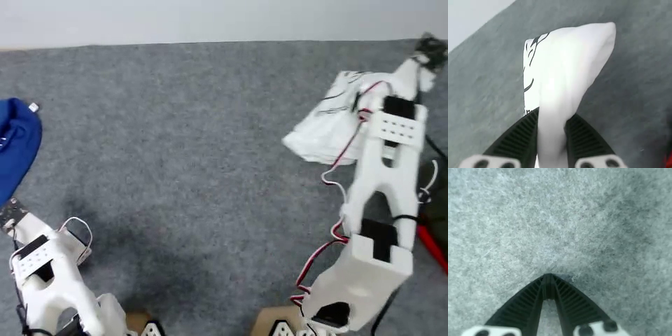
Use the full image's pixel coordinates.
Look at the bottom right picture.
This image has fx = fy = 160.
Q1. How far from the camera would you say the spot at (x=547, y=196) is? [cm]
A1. 13 centimetres

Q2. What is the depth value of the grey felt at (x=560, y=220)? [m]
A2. 0.13 metres

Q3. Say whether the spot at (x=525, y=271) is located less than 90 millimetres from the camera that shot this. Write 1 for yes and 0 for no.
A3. 0

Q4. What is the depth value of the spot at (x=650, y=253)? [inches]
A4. 5 inches

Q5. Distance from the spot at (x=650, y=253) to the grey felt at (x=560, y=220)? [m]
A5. 0.08 metres

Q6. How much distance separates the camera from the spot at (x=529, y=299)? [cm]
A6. 10 centimetres

